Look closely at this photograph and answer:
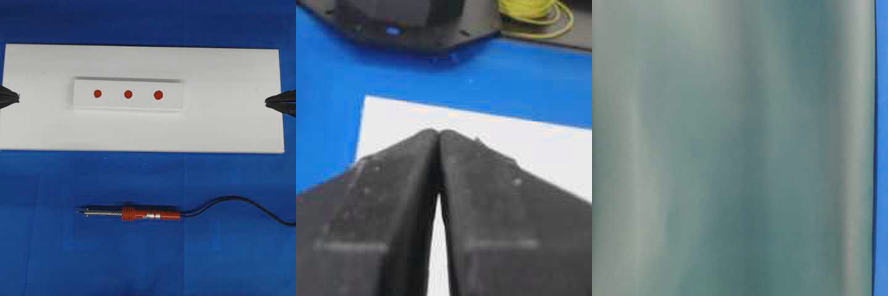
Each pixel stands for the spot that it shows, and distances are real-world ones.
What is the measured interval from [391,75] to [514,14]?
18.0 centimetres

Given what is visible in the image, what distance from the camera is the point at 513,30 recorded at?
32.61 inches

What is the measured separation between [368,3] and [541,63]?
0.576 ft

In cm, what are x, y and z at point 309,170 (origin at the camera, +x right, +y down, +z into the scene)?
(-9.5, 1.6, 60.2)

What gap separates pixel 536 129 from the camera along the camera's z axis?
68.7 cm

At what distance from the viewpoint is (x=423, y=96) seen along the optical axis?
70.2 centimetres

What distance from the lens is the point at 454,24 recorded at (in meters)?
0.77

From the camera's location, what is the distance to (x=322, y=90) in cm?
68.5

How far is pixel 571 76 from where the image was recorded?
782 mm

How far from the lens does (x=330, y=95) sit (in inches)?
26.77

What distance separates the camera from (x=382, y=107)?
675mm

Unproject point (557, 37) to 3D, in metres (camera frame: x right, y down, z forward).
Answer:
(0.113, -0.111, 0.844)

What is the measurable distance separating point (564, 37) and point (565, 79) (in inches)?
3.59

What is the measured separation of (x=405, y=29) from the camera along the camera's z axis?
0.74 m

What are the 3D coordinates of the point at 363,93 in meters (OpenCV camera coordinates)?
(-0.066, -0.045, 0.691)
